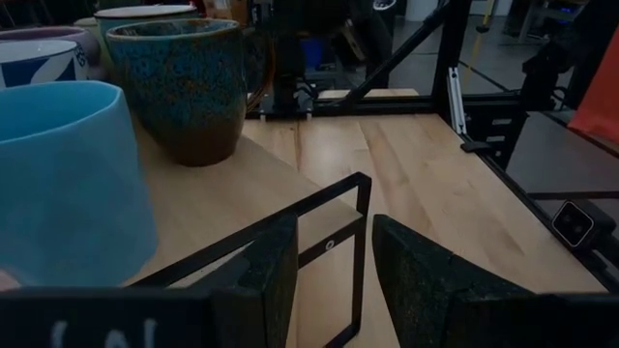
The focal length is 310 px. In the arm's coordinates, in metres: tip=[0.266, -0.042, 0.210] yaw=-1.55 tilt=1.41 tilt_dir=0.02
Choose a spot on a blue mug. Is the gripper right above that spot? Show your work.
Blue mug: at (78, 236)
Spot straight below the gripper: below the image
Error right in the image: about -0.120 m
Error up in the image: about 0.030 m
Image right, in the arm's axes = (cos(yaw), sin(yaw)) = (cos(-1.55), sin(-1.55)) = (0.021, -1.000)
Image up, in the arm's axes = (-sin(yaw), cos(yaw)) = (1.000, 0.021)
Move = error right * image right + error up * image up = -0.120 * (0.021, -1.000) + 0.030 * (1.000, 0.021) = (0.027, 0.121) m
Goal = tip + move = (0.266, -0.042) + (0.027, 0.121) = (0.293, 0.079) m
Distance to move = sqrt(0.027^2 + 0.121^2) = 0.124 m
Lined up (within 0.02 m)? 0.124 >= 0.02, so no
